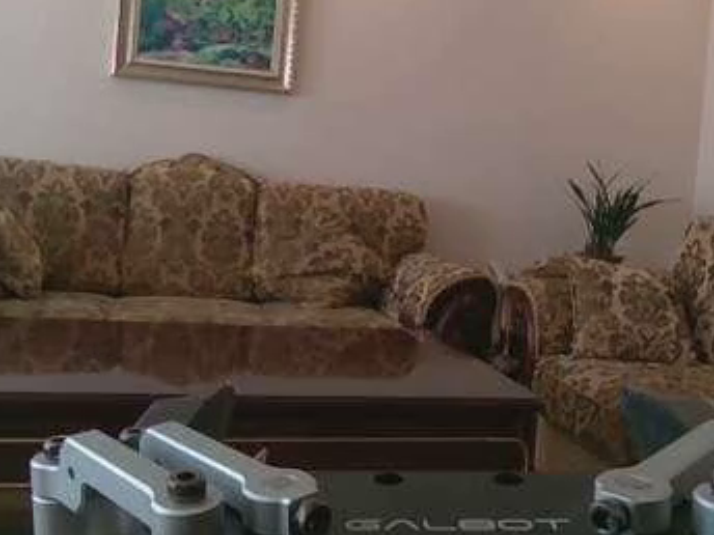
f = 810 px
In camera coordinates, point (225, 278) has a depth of 3.42 m.
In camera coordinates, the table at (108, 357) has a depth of 1.97 m.
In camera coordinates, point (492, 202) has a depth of 4.00 m.
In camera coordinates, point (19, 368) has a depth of 1.82 m.
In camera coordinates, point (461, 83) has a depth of 3.90 m.
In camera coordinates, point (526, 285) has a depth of 2.81 m.
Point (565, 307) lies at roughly 2.76 m from the camera.
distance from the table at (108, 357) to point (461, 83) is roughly 2.49 m
